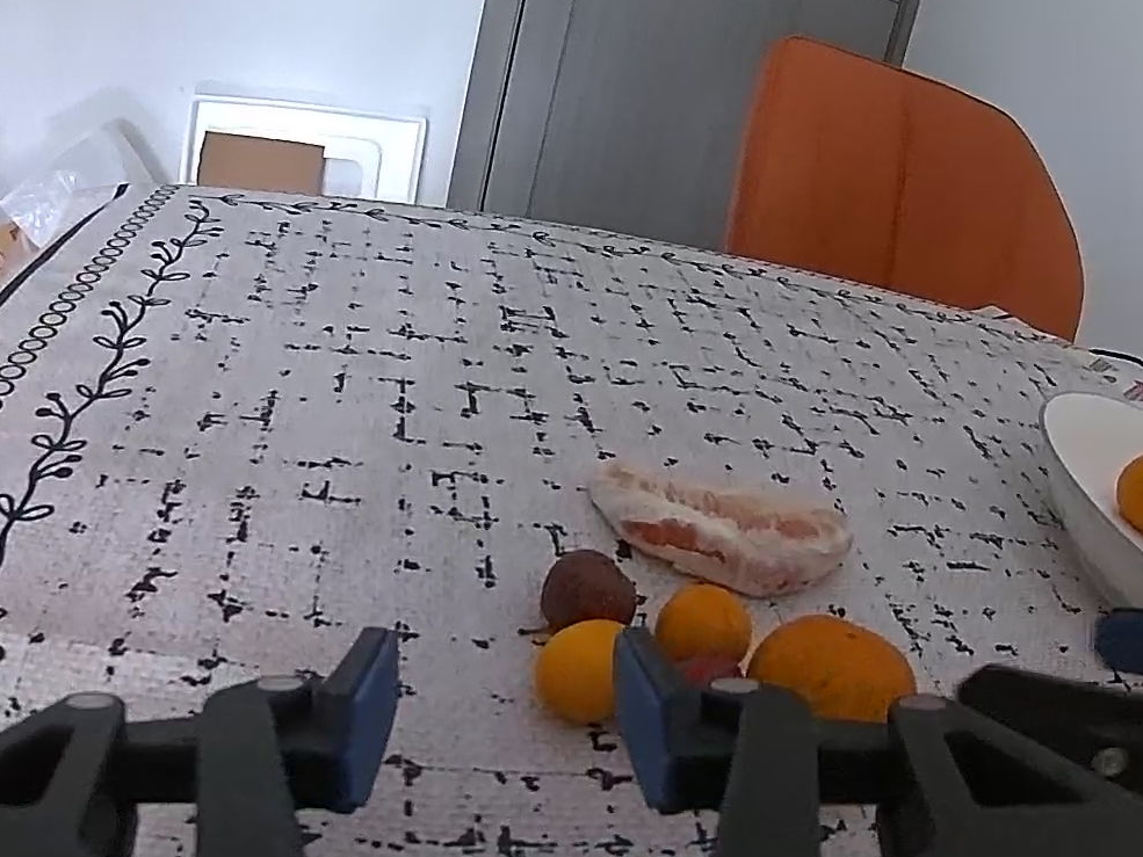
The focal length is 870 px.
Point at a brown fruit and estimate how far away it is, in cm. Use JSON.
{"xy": [586, 587], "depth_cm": 20.7}
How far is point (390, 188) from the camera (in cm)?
161.4
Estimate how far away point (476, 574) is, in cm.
22.6
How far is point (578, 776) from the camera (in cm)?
17.9
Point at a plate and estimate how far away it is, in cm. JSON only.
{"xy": [1096, 435], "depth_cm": 34.1}
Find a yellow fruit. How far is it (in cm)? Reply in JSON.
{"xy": [579, 660], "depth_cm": 18.6}
